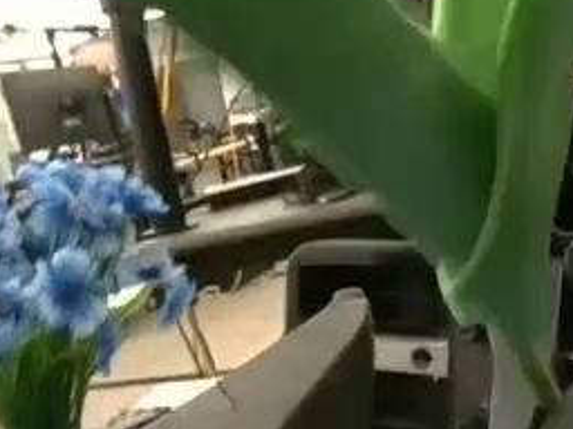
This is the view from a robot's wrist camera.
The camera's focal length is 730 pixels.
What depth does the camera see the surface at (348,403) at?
8.7 cm

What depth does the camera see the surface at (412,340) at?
20.4 cm

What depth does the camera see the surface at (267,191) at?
120.7 cm

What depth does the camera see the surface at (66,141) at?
392.8 cm

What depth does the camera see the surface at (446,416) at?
20.5 cm

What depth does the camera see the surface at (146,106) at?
105.8 cm

